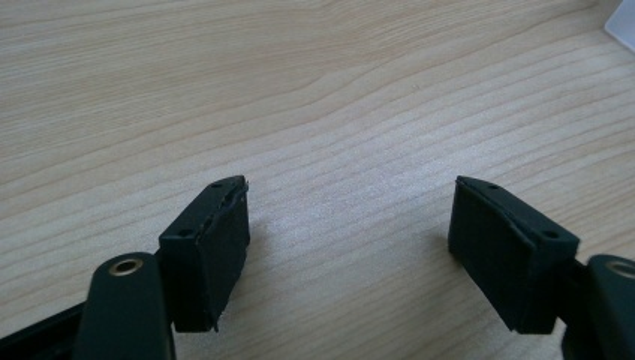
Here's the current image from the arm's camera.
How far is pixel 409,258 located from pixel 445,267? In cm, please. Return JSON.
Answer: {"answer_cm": 1.1}
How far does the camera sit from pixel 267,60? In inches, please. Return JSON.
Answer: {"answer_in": 5.8}
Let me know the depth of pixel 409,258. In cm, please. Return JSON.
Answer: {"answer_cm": 10.4}
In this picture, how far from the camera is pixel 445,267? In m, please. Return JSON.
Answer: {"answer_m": 0.103}
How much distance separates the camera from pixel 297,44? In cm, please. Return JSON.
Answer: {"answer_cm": 15.4}
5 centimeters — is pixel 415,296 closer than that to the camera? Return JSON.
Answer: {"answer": false}
